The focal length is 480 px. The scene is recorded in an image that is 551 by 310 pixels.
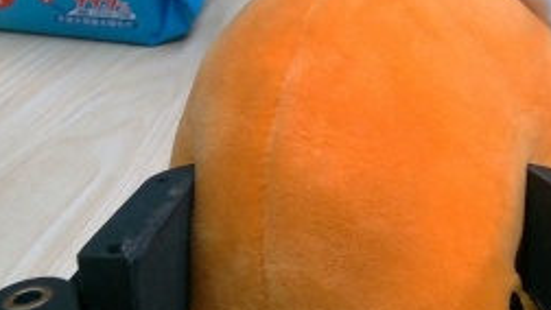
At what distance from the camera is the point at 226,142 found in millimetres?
83

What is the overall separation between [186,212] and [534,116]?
6.8 centimetres

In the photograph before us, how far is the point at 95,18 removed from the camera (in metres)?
0.243

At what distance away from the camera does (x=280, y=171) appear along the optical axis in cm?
7.6

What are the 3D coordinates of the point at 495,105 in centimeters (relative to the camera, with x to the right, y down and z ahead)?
(4.0, -0.9, 8.4)

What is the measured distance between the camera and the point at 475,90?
0.083 meters

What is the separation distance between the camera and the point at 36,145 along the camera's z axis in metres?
0.204

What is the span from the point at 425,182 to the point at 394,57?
2.2 centimetres

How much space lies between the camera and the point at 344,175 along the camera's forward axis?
75 mm

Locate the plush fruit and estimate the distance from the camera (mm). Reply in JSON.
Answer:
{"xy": [370, 197], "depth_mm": 74}

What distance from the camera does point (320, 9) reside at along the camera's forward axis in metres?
0.085

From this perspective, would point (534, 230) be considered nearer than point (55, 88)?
Yes

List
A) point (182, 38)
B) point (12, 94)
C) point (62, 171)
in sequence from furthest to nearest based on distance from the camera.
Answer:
point (182, 38) → point (12, 94) → point (62, 171)

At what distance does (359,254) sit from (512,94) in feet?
0.143

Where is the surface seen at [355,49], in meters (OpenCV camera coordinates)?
(0.014, -0.018, 0.082)

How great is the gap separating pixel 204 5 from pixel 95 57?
0.251 feet

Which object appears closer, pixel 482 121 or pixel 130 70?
pixel 482 121

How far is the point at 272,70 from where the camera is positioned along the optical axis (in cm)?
8.3
